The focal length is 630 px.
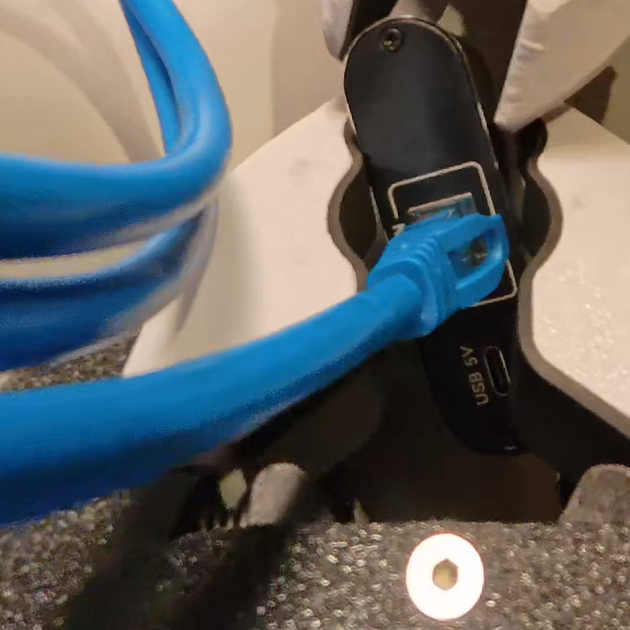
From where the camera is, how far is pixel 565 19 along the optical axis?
8.3 cm

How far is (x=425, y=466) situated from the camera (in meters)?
0.154

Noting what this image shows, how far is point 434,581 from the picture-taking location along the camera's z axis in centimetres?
5.8

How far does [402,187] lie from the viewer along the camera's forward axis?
102 millimetres

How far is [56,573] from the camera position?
66 millimetres

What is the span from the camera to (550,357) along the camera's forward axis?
2.80 inches

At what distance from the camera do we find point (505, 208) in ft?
0.320

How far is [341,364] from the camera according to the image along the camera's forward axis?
0.070 m
